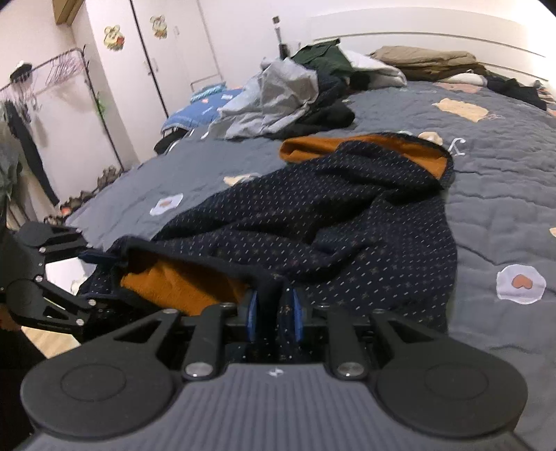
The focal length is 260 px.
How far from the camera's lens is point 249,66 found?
2.01 metres

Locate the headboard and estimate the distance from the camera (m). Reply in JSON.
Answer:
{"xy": [417, 38], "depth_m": 1.073}

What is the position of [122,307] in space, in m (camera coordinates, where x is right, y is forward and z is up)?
(-0.145, 0.207, -0.071)

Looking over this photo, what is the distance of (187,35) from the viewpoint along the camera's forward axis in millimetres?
1772

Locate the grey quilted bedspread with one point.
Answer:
(504, 194)

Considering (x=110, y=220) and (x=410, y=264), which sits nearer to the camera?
(x=410, y=264)

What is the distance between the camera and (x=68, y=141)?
61.82 inches

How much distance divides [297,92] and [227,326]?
62.2cm

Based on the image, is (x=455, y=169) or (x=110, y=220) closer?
(x=455, y=169)

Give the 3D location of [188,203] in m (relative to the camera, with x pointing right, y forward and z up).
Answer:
(-0.152, 0.433, 0.051)

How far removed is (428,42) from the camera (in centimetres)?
104.2

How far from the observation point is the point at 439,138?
1.415 ft

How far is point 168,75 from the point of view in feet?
5.79

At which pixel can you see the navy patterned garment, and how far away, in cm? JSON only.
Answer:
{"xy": [313, 222], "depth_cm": 26.5}

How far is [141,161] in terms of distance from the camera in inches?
71.98

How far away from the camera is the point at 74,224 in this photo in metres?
0.56

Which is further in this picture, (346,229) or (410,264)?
(346,229)

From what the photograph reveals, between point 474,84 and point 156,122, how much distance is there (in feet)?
7.31

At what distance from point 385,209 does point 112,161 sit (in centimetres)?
240.3

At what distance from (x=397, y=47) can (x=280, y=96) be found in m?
1.08
